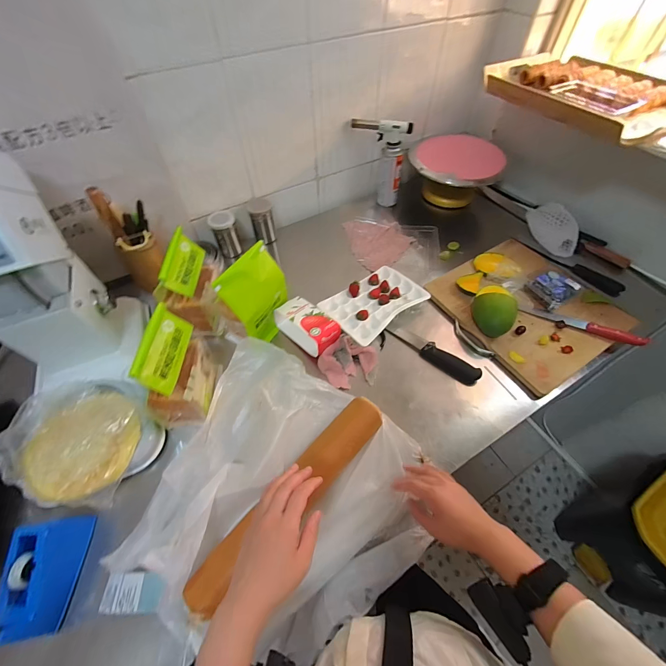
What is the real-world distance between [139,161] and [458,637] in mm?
958

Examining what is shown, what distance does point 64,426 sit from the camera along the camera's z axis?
0.530 meters

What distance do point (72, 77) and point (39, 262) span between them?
33.3 cm

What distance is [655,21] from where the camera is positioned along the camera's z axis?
2.662 ft

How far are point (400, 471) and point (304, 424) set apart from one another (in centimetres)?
18.9

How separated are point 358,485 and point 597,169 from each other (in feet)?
3.718

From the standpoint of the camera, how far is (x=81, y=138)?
23.12 inches

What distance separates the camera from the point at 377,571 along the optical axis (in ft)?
1.505

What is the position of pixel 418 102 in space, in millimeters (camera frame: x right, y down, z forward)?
(249, -673, 898)

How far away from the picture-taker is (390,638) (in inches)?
13.53

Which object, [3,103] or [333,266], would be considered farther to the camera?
[333,266]

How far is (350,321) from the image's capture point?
677 mm

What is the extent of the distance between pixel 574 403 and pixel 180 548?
1342mm

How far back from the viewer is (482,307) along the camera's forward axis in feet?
2.212

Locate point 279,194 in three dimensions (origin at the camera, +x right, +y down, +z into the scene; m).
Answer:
(-0.153, -0.397, 0.881)

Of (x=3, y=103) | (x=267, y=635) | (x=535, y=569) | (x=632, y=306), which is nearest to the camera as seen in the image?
(x=535, y=569)

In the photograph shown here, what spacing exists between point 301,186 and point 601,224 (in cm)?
93.9

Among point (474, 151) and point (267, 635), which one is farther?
point (474, 151)

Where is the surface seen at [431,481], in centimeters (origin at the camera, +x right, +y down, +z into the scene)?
(14.6, 21.9, 45.2)

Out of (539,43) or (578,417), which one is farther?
(578,417)

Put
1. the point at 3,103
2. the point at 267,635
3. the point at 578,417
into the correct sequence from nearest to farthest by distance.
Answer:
the point at 267,635 → the point at 3,103 → the point at 578,417

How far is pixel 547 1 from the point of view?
30.61 inches

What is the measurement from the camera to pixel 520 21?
816 mm
